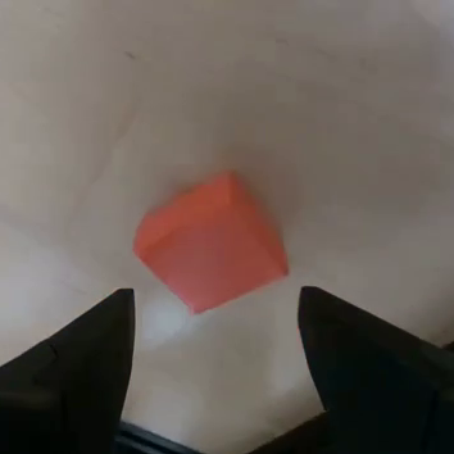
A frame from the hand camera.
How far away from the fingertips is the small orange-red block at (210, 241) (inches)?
roughly 0.7 inches
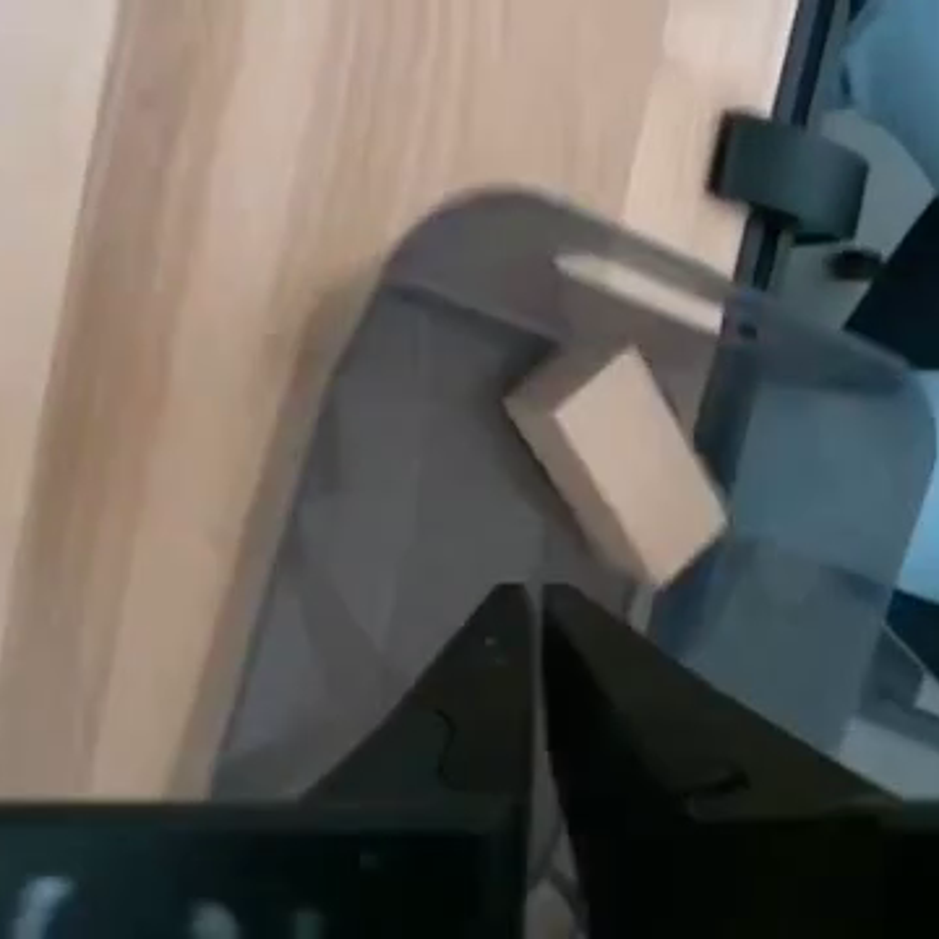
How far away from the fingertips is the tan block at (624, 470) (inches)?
roughly 4.6 inches
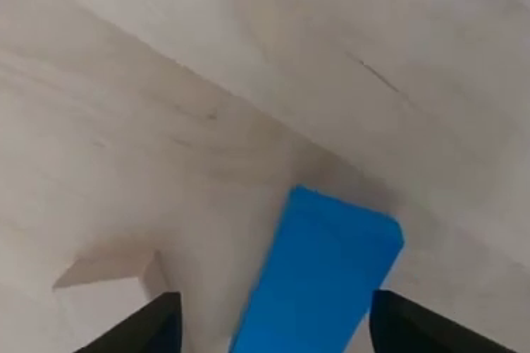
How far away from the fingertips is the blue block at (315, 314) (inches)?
roughly 0.6 inches
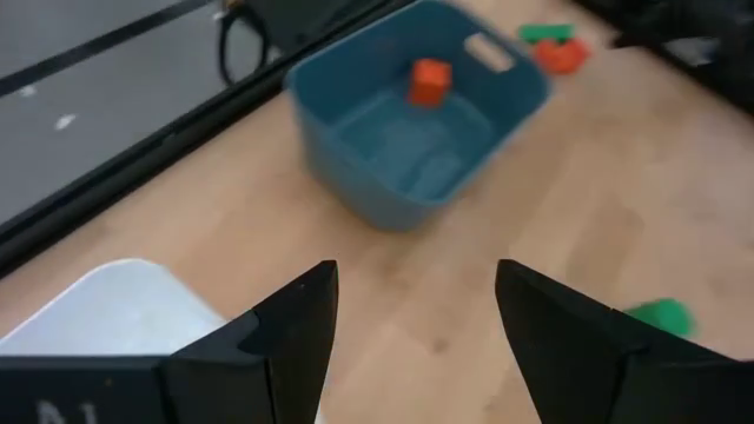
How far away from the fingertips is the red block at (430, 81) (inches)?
roughly 11.5 inches
